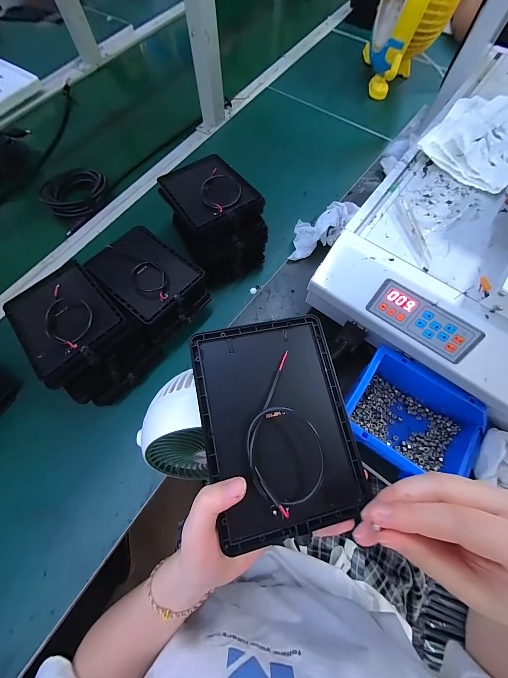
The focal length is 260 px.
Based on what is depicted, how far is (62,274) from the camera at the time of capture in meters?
0.385

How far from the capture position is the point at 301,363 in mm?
229

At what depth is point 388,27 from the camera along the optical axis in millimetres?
629

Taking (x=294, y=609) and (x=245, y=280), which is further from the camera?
(x=245, y=280)

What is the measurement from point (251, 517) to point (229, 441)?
5.5cm

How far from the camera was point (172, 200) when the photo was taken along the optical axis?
1.389 feet

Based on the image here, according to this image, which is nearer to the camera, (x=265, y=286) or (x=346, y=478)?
(x=346, y=478)

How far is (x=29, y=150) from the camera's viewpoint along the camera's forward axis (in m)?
0.641

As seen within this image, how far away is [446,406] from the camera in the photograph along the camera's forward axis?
1.215 ft

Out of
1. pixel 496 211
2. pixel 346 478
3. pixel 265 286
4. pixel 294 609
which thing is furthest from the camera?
pixel 265 286

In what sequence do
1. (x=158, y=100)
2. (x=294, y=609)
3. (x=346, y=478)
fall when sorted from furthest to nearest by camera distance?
(x=158, y=100) → (x=294, y=609) → (x=346, y=478)

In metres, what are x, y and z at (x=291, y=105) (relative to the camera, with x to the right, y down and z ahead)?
(0.099, -0.612, 0.690)

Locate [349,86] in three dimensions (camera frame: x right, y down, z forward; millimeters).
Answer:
(270, -713, 742)

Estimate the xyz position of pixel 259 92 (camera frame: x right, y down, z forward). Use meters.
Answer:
(0.015, -0.657, 0.701)

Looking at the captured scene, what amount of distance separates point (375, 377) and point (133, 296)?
38.4 centimetres

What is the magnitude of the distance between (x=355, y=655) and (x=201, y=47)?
0.921 meters

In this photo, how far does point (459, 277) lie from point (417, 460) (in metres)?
0.241

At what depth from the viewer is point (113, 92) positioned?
0.812 m

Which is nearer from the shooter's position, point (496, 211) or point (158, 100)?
point (496, 211)

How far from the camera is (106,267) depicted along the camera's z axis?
1.328ft

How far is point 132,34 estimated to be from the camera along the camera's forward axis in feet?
2.768

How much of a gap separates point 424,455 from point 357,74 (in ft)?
3.311

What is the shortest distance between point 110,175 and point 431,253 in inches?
38.05
